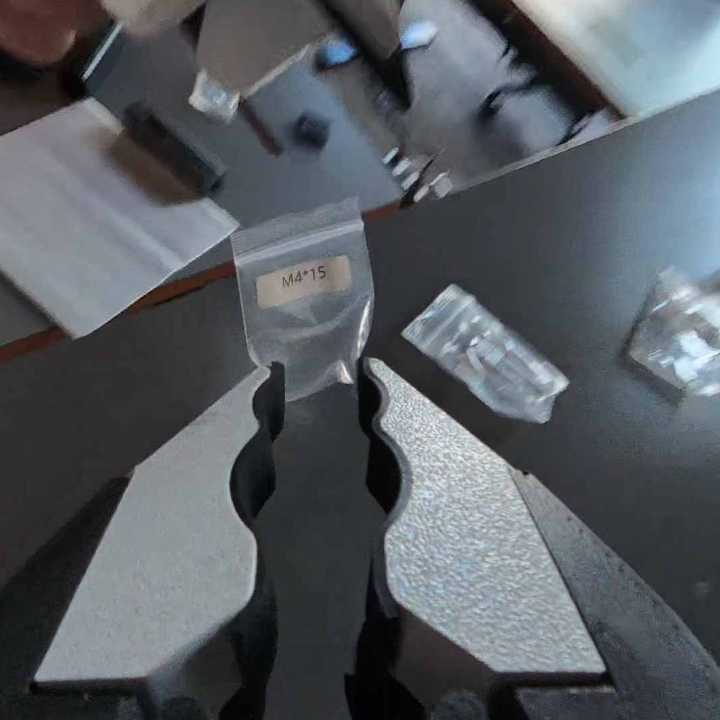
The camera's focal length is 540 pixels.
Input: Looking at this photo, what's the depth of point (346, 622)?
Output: 155 mm
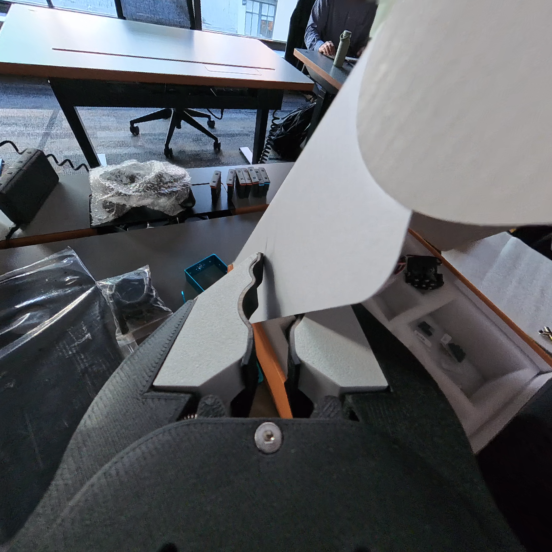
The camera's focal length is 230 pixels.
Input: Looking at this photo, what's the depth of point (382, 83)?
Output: 55 mm
